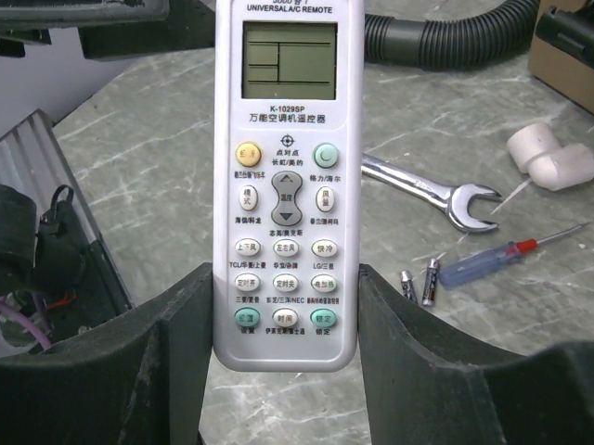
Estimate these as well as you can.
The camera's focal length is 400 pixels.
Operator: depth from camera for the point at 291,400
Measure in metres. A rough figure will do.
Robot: From where the picture was taken, the point at 291,400 is about 0.35 metres away.
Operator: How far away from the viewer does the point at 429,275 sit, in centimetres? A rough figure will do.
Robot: The depth of the point at 429,275 is 35 centimetres.
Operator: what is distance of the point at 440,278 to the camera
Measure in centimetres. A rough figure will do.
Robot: The estimated depth of the point at 440,278 from the camera is 35 centimetres.
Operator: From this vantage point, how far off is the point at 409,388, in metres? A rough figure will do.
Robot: The point at 409,388 is at a depth of 0.07 metres.
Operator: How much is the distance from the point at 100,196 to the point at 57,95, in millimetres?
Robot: distance from the point at 100,196 to the point at 57,95 is roughly 220 millimetres
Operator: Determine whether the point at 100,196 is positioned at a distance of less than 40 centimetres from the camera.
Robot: No.
